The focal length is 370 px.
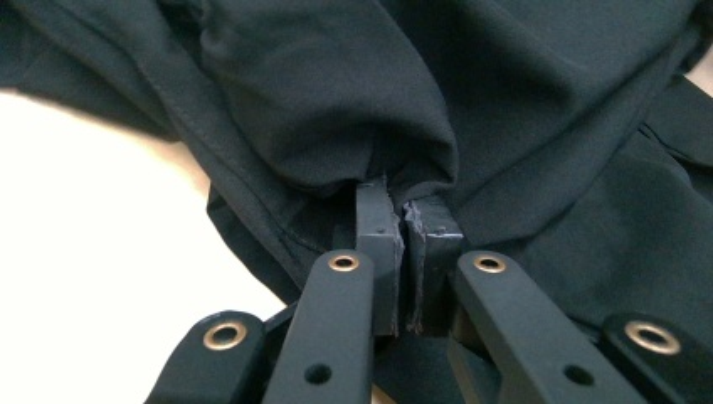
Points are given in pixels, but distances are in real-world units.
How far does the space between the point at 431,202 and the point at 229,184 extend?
2.40 inches

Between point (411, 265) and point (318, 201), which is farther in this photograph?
point (318, 201)

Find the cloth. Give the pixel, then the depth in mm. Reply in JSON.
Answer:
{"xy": [337, 101], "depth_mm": 94}

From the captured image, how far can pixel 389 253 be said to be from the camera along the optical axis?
0.259 ft

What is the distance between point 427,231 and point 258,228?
55 mm

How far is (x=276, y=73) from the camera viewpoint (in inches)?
3.72

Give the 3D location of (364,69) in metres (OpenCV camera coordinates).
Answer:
(0.002, -0.034, 0.094)

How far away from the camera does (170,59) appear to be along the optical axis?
0.376 ft

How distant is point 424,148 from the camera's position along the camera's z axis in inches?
4.13

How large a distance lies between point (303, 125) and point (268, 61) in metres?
0.018

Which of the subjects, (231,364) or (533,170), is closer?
(231,364)

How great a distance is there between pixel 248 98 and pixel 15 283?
0.318 feet

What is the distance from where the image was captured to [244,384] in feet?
0.160

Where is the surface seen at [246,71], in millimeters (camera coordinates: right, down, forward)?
(-29, -34, 95)

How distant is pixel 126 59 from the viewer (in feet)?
0.399

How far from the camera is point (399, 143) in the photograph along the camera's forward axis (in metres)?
0.106

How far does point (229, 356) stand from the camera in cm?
5.2

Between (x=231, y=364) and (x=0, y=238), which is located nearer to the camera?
(x=231, y=364)
